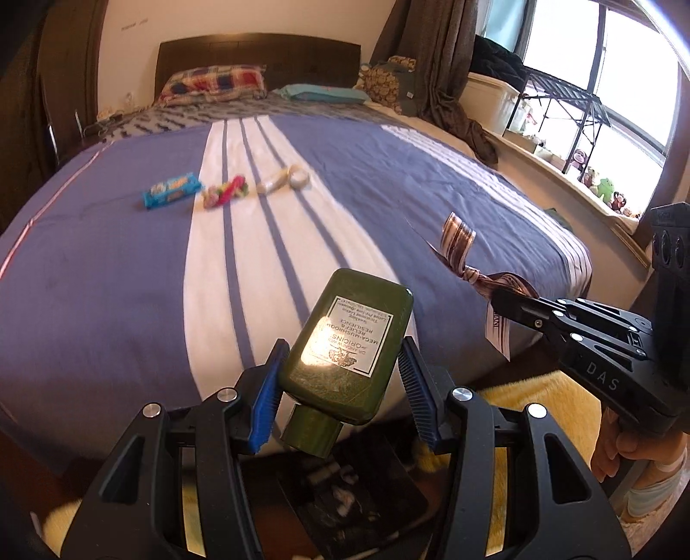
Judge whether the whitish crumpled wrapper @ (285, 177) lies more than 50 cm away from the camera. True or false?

False

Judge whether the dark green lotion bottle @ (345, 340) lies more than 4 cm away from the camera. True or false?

True

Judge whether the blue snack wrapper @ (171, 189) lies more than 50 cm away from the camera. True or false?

False

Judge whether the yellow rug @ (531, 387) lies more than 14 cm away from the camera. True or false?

True

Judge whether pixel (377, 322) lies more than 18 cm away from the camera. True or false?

False

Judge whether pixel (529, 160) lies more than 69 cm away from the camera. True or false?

True

